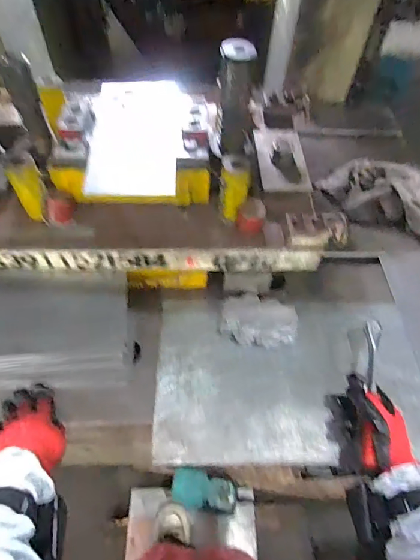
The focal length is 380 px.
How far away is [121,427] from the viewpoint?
583mm

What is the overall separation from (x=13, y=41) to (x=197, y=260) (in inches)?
29.50

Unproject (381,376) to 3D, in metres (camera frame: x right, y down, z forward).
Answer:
(0.273, 0.153, 0.599)

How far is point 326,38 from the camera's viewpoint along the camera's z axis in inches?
34.26

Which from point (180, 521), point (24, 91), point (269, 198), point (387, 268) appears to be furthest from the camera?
point (180, 521)

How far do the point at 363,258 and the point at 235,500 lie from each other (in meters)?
0.902

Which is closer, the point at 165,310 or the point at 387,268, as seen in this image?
the point at 165,310

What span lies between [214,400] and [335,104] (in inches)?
33.35

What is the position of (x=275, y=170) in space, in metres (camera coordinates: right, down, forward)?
(0.110, -0.184, 0.633)

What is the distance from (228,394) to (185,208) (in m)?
0.301

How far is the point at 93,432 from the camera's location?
22.32 inches

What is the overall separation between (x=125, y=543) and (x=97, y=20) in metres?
2.360

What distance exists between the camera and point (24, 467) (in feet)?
1.356

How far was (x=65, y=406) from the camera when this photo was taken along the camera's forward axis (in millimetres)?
561

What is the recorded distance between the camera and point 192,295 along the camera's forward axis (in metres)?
0.671

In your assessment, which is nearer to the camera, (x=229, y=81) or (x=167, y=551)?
(x=229, y=81)

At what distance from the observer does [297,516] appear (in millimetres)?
1214

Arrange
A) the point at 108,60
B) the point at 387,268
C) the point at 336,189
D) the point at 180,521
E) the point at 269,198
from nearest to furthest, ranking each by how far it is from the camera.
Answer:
1. the point at 269,198
2. the point at 387,268
3. the point at 336,189
4. the point at 180,521
5. the point at 108,60

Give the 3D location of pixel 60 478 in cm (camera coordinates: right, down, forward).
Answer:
(-45.6, 60.8, 115.3)

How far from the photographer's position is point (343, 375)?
59.2 cm

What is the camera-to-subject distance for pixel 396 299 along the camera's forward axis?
68.5cm

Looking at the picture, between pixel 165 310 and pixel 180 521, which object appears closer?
pixel 165 310

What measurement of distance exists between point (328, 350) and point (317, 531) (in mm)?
893
